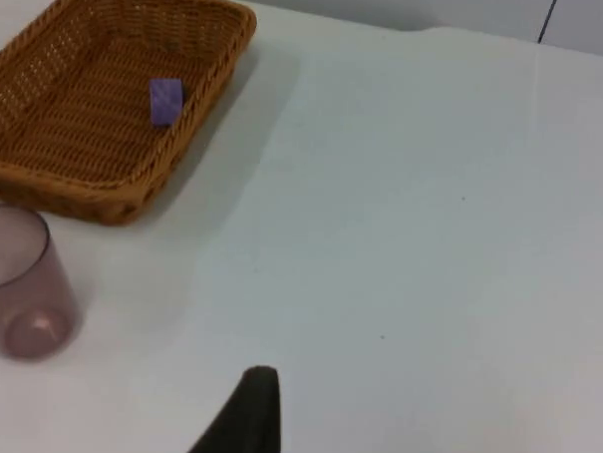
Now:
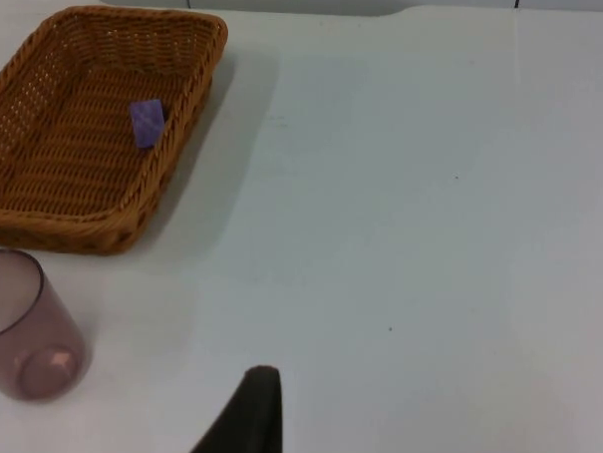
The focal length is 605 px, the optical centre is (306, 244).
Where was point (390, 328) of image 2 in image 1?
[381, 336]
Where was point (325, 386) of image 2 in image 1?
[311, 383]
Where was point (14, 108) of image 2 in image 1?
[33, 67]
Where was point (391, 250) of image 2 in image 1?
[390, 260]
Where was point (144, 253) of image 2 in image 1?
[146, 229]
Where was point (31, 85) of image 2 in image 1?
[53, 46]
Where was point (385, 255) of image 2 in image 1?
[384, 264]
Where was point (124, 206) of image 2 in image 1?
[135, 178]
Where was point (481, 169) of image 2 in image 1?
[487, 193]
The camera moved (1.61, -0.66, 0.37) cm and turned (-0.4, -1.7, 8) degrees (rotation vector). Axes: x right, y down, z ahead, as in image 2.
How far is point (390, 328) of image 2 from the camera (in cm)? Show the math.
Same point in image 1: (381, 336)
Lens distortion: small
Without the rotation = (381, 336) rotated by (0.4, 1.7, -8) degrees = (411, 319)
Shift in x = 411 - 390 = 21 px
Pixels from centre = 411 - 306 = 105 px
Depth = (focal length * move right - pixels from centre * move ahead) / shift = (605 * 1.61 - 105 * 0.37) / 21 = (974.05 - 38.85) / 21 = 935.2 / 21 = 44.5 cm
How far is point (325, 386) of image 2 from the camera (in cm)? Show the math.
Same point in image 1: (311, 383)
Lens distortion: small
Without the rotation = (311, 383) rotated by (0.4, 1.7, -8) degrees = (348, 375)
Shift in x = 348 - 325 = 23 px
Pixels from centre = 348 - 306 = 42 px
Depth = (focal length * move right - pixels from centre * move ahead) / shift = (605 * 1.61 - 42 * 0.37) / 23 = (974.05 - 15.54) / 23 = 958.51 / 23 = 41.7 cm
